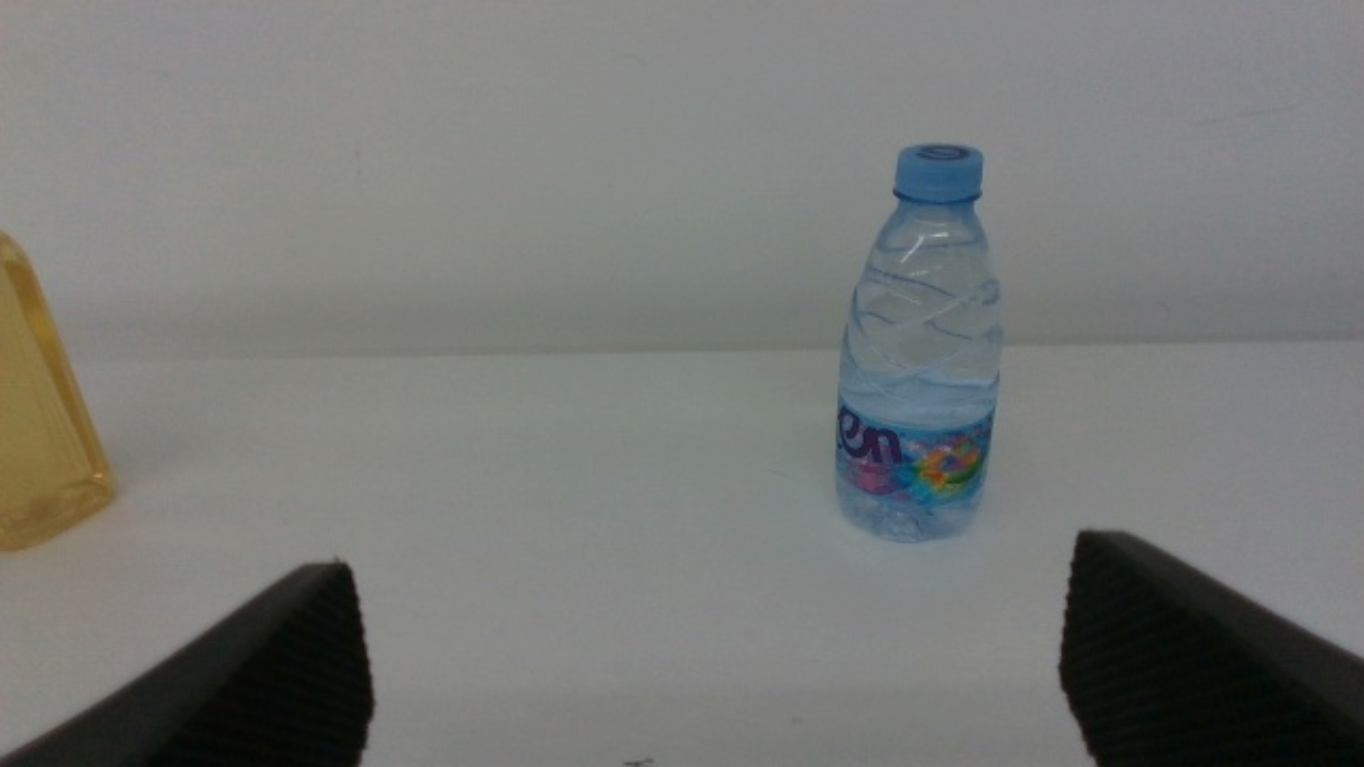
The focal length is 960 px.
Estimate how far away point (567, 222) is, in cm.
62.6
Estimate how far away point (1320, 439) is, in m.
0.496
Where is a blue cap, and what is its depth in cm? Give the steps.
Location: (940, 169)
Edges: (898, 172), (981, 172)
Span in the image = 981 - 898 = 83 px
True span ≈ 3.0 cm
Depth = focal length * true span / span in the image = 960 * 3.0 / 83 = 34.7 cm
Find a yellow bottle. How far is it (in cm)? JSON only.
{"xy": [54, 467], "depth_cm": 45.2}
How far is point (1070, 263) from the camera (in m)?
0.638
